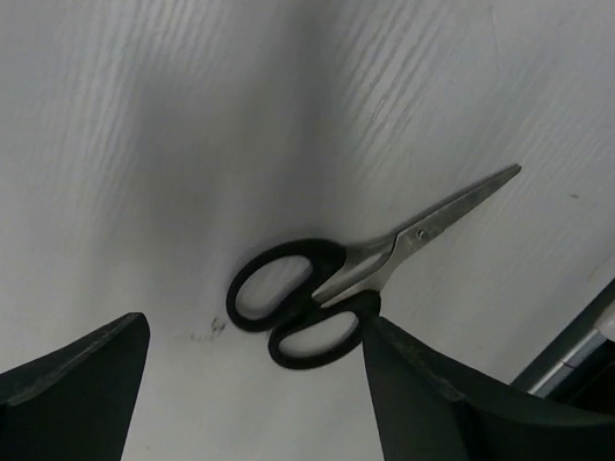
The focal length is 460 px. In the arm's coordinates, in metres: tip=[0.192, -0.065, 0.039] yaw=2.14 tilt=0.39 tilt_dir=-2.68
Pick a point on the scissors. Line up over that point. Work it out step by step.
Scissors: pixel (337, 286)
Where the gripper would land: (254, 279)
Offset right in the picture ≈ 0.033 m
Offset up in the picture ≈ -0.003 m
Picture right, in the arm's axes = (cos(yaw), sin(yaw)) = (cos(2.14), sin(2.14)) = (-0.539, 0.842)
Picture up, in the arm's axes = (-sin(yaw), cos(yaw)) = (-0.842, -0.539)
Move = offset right × picture right + offset up × picture up = 0.033 × (-0.539, 0.842) + (-0.003) × (-0.842, -0.539) = (-0.015, 0.029) m
New position = tip + move = (0.192, -0.065) + (-0.015, 0.029) = (0.177, -0.036) m
Distance to move = √((-0.015)² + 0.029²) = 0.033 m
Lined up before the move (within 0.02 m)? 0.033 ≥ 0.02, so no
